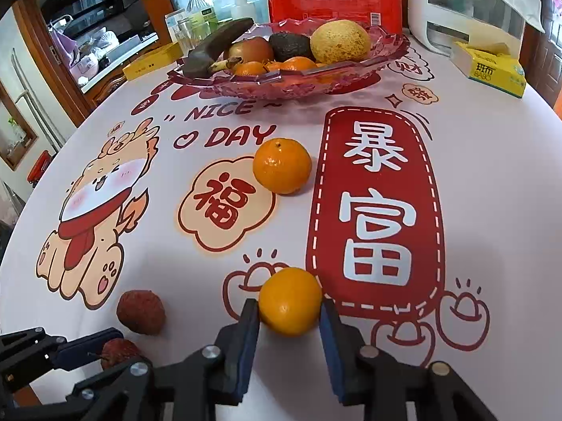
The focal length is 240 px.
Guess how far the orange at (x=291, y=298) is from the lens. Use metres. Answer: I'd say 0.109 m.
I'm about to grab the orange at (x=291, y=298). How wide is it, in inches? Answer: roughly 1.2 in
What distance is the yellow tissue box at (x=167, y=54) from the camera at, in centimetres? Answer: The yellow tissue box at (x=167, y=54) sits about 42.6 cm away.
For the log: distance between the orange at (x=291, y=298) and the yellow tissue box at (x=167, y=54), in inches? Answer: roughly 26.7 in
